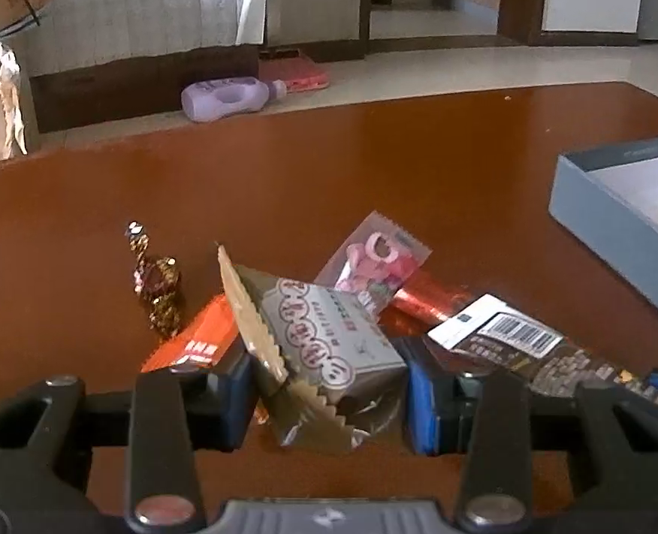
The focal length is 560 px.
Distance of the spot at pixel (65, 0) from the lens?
1.42 metres
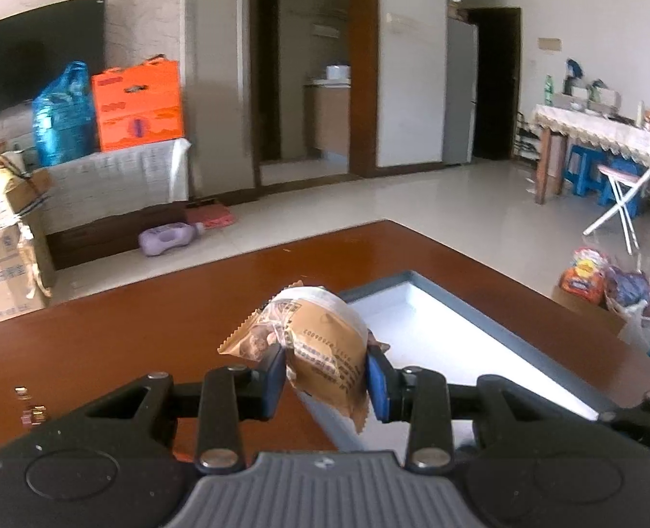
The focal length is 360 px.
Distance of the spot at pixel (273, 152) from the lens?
3.66 metres
